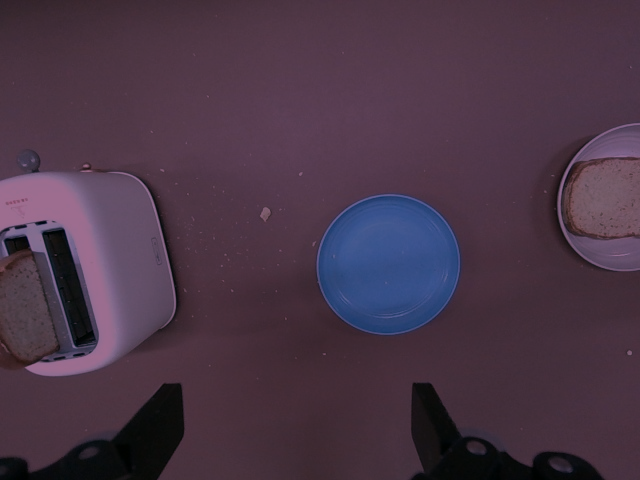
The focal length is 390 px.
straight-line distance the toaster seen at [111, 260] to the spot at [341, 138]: 32 centimetres.
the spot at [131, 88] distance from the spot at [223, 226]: 23 centimetres.
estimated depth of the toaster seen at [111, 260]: 42 centimetres.
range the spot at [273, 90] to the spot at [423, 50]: 21 centimetres.
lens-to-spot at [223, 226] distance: 55 centimetres.
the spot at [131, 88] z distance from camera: 53 centimetres.
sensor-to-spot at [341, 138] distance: 53 centimetres.
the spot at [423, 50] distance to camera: 51 centimetres.
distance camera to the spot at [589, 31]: 50 centimetres.
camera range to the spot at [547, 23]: 50 centimetres.
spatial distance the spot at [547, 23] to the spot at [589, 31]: 6 centimetres.
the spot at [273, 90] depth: 52 centimetres.
